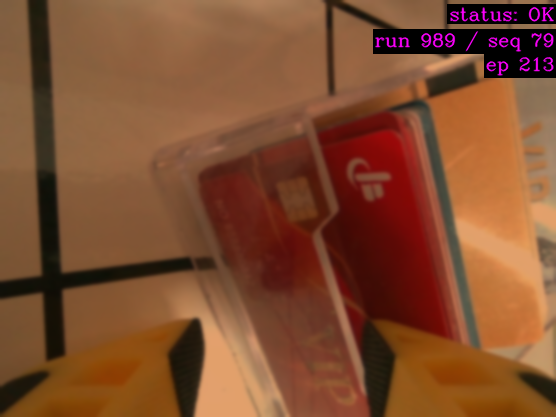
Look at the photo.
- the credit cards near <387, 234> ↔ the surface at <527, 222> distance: 51mm
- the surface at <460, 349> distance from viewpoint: 72mm
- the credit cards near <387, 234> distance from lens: 79mm
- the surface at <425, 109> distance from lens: 80mm
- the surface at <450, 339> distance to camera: 81mm
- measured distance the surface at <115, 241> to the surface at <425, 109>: 85mm
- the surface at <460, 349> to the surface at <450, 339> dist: 10mm
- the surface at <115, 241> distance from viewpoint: 91mm
